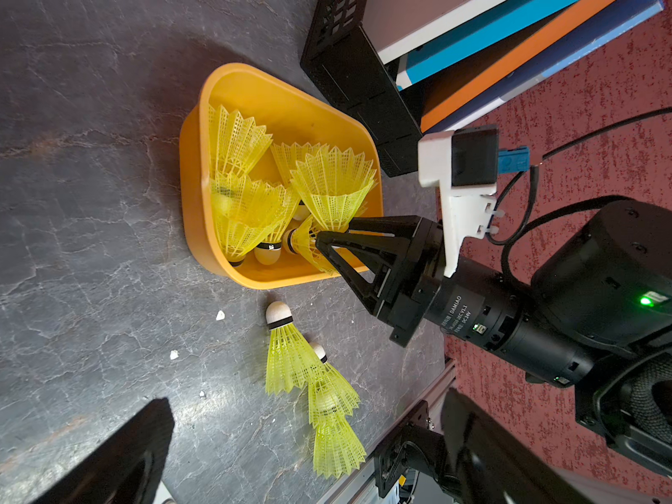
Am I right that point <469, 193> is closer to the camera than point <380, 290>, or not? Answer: yep
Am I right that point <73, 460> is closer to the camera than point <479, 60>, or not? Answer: yep
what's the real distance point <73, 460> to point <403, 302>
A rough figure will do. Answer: Approximately 24 cm.
